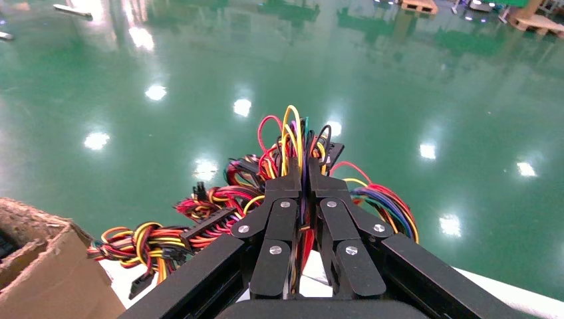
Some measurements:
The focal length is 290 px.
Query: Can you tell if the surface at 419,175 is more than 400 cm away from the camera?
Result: nope
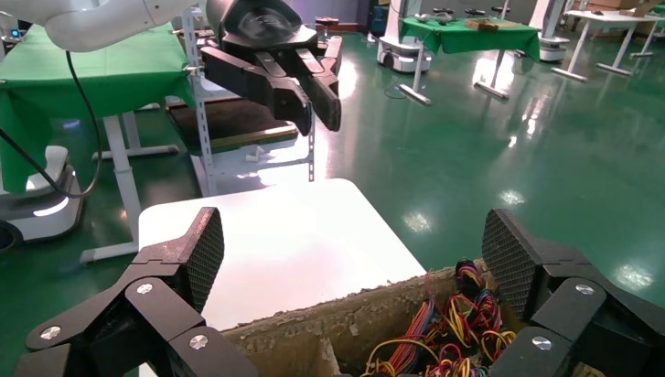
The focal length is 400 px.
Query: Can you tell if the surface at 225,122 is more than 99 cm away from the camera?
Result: yep
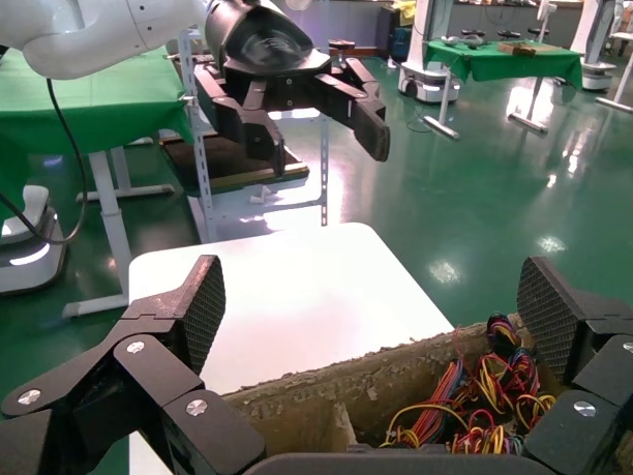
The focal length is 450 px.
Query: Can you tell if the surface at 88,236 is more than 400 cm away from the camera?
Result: nope
